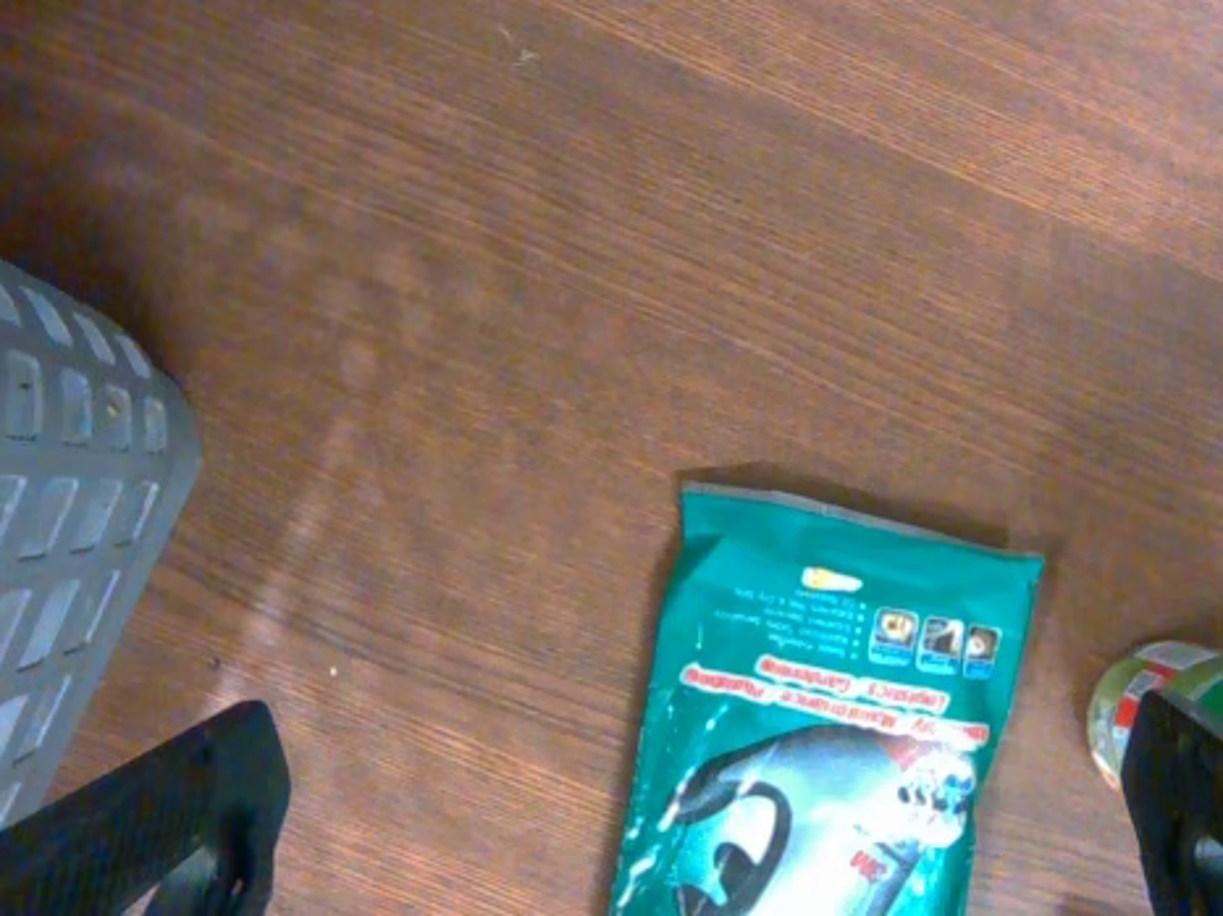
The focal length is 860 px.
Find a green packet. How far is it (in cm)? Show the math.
Position in the image: (846, 618)
Edges: (649, 694), (993, 756)
Size in pixels = sqrt((993 - 649)^2 + (756 - 694)^2) = 350 px
True size ≈ 12.9 cm
Distance from the camera = focal length * true size / size in pixels = 860 * 12.9 / 350 = 31.7 cm
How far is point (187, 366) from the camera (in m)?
0.333
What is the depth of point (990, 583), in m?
0.318
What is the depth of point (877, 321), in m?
0.348
